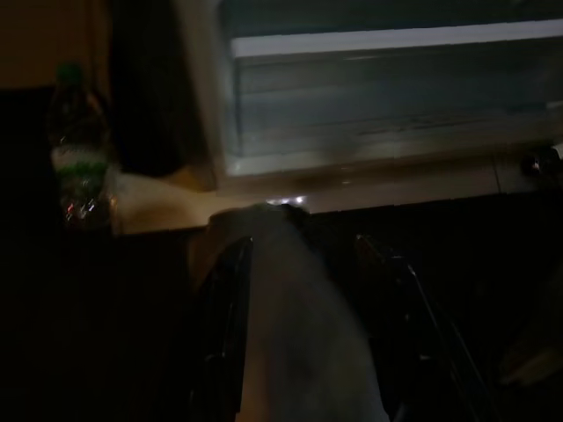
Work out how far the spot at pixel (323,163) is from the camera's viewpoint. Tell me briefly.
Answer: Estimated at 0.442 m.
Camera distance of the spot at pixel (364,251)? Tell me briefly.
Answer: Somewhere near 0.104 m.
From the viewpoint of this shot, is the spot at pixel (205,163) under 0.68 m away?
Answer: Yes
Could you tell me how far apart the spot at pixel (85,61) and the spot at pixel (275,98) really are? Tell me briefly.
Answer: approx 0.324 m
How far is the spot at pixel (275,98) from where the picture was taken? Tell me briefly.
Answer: It's about 0.304 m away.
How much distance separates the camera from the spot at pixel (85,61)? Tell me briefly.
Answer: It's roughly 0.473 m from the lens.
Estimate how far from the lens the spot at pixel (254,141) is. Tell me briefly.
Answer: Close to 0.395 m.
